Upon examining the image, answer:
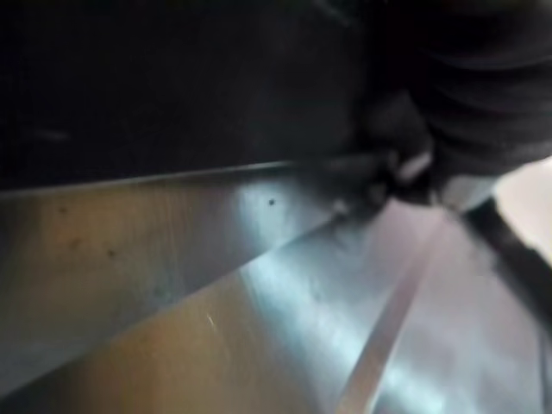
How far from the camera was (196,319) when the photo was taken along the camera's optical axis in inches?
3.75

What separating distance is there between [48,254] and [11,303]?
0.014 metres

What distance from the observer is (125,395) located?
73 mm

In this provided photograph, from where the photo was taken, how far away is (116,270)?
0.081m

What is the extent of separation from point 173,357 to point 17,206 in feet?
0.206

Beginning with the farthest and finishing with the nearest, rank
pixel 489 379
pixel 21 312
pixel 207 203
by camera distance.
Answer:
pixel 489 379 > pixel 207 203 > pixel 21 312

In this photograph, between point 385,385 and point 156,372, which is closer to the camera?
point 156,372

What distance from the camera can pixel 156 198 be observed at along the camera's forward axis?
93mm

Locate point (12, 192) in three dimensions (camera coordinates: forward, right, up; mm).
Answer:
(68, -71, 6)

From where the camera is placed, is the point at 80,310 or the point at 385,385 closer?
the point at 80,310

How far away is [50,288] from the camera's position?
0.070 m

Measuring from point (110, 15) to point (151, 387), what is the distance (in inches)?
4.24

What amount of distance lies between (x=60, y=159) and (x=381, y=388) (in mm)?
138

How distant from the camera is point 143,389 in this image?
7.7cm

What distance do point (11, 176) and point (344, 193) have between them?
0.146m

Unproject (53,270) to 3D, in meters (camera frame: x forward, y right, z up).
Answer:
(0.071, -0.063, -0.015)

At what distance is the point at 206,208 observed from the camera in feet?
0.353

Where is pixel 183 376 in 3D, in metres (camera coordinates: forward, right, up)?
(0.087, -0.034, -0.054)

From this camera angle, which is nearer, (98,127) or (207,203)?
(98,127)

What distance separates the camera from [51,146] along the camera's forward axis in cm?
7.6

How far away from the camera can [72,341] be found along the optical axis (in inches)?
2.78

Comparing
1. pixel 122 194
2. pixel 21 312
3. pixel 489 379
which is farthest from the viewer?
pixel 489 379

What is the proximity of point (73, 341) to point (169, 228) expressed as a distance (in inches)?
1.62
